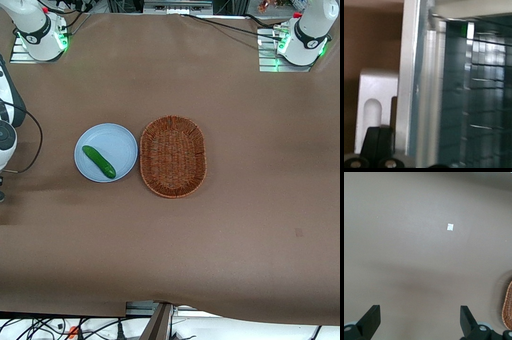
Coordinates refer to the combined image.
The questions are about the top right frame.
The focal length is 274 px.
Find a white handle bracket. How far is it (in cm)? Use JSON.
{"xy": [376, 104], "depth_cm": 17.2}
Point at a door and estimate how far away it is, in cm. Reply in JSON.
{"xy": [416, 50], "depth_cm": 14.2}
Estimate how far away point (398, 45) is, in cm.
33.1
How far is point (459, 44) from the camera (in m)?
0.318
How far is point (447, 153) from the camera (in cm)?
31.0
